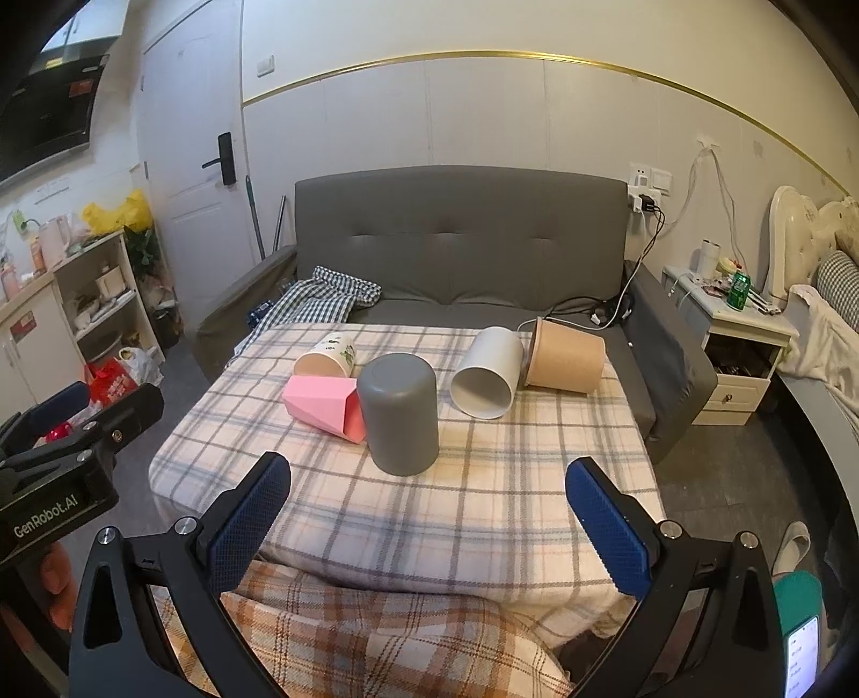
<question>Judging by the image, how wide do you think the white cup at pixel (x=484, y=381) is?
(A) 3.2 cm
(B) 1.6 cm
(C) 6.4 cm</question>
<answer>C</answer>
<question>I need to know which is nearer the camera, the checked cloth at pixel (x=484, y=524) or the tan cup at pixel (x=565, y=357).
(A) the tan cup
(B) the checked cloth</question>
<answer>B</answer>
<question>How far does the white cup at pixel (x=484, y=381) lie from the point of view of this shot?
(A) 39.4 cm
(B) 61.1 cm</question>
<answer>A</answer>
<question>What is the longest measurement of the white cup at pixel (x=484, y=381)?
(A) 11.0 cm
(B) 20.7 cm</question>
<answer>A</answer>
